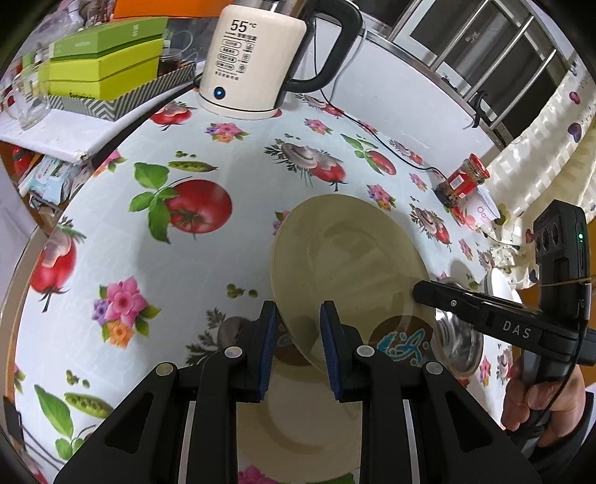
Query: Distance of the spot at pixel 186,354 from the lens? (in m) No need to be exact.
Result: I'd say 0.14 m.
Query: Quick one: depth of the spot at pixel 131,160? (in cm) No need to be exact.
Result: It's roughly 20 cm from the lens.
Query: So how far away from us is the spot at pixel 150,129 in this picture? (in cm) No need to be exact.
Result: The depth is 23 cm.
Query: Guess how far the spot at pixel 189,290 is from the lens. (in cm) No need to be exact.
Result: Maybe 17 cm.
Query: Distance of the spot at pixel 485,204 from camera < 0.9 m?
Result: yes
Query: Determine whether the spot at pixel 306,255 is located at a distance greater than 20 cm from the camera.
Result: no
